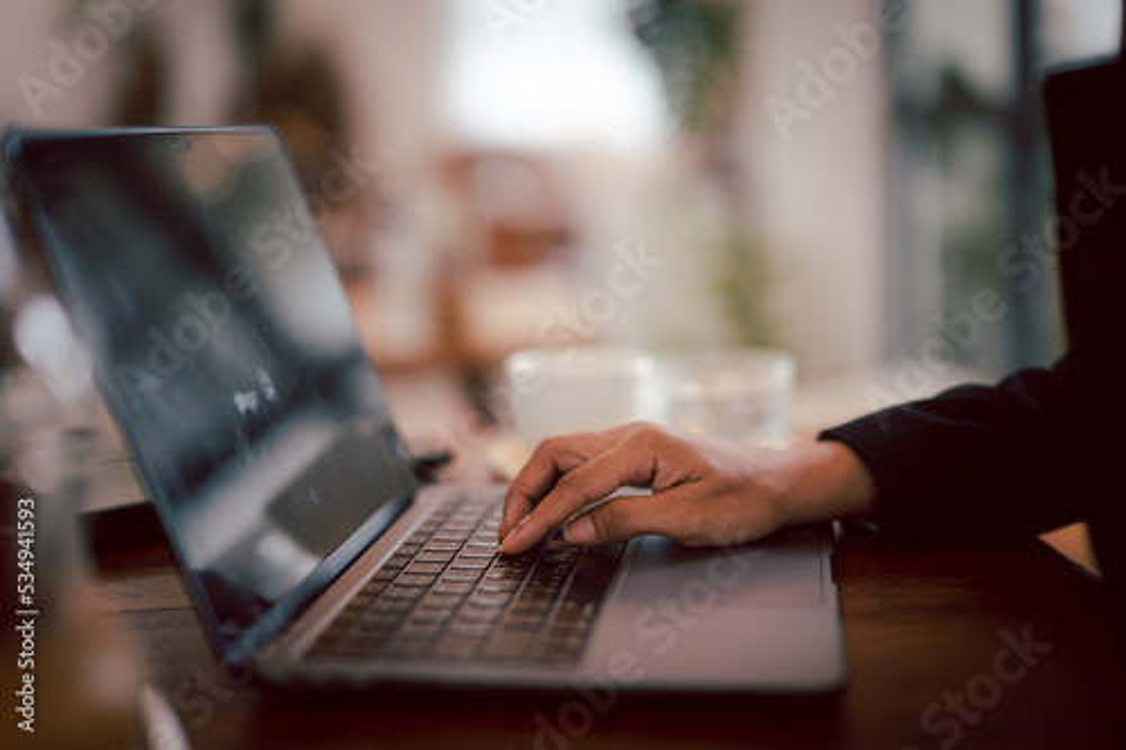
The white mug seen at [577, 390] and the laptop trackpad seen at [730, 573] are 24.0 cm apart.
